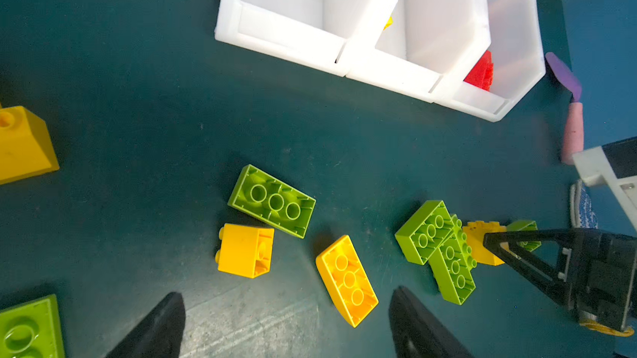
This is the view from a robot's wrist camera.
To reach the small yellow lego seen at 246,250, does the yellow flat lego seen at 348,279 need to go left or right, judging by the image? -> Left
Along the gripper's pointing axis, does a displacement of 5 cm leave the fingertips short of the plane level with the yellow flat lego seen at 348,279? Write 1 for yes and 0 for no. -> 1
